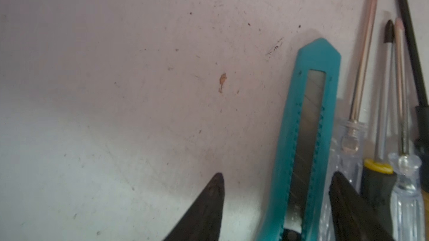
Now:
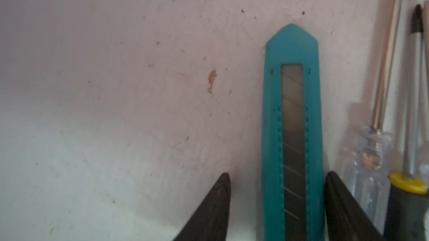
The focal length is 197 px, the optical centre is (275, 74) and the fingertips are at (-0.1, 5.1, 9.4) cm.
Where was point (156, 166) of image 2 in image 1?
[171, 156]
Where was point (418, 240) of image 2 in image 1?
[381, 212]
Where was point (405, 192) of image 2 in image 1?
[375, 172]
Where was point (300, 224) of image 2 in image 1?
[300, 204]
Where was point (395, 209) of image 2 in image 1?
[365, 186]
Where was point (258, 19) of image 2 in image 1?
[262, 31]
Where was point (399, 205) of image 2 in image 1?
[368, 183]
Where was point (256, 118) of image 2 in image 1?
[259, 114]
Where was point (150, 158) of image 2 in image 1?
[167, 149]
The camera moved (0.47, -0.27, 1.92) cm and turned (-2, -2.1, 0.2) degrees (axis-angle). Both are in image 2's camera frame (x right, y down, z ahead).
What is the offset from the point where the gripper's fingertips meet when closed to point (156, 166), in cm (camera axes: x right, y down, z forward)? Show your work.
Same point in image 1: (171, 156)
Lens distortion: small
With the camera's turn undone = (171, 156) rotated by (2, 2.1, -0.2) degrees = (182, 147)
Disparity in x = 182 - 156 = 26 px
Pixels from centre = 182 - 275 = -93 px
Depth = (focal length · move right - pixels from centre · move ahead) / disparity = (197 · 0.47 - (-93) · 1.92) / 26 = (92.59 - (-178.56)) / 26 = 271.15 / 26 = 10.4 cm
Right of the camera ≈ -6.3 cm
Down from the camera ≈ 4.6 cm
Offset = (right, down, depth) - fingertips = (-6.3, 4.6, 10.4) - (-0.1, 5.1, 9.4) = (-6.2, -0.5, 1.0) cm
Between the fingers? no
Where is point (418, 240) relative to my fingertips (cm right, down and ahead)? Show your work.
Same point in image 1: (381, 212)
Lens distortion: small
With the camera's turn undone = (381, 212) rotated by (2, 2.1, -0.2) degrees = (388, 204)
Disparity in y = 204 - 240 = -36 px
Pixels from centre = 204 - 74 = 130 px
Depth = (focal length · move down - pixels from centre · move ahead) / disparity = (197 · (-0.27) - 130 · 1.92) / (-36) = (-53.19 - 249.6) / (-36) = -302.79 / (-36) = 8.4 cm
Right of the camera ≈ 6.1 cm
Down from the camera ≈ 6.7 cm
Offset = (right, down, depth) - fingertips = (6.1, 6.7, 8.4) - (-0.1, 5.1, 9.4) = (6.2, 1.6, -1.0) cm
Between the fingers? no
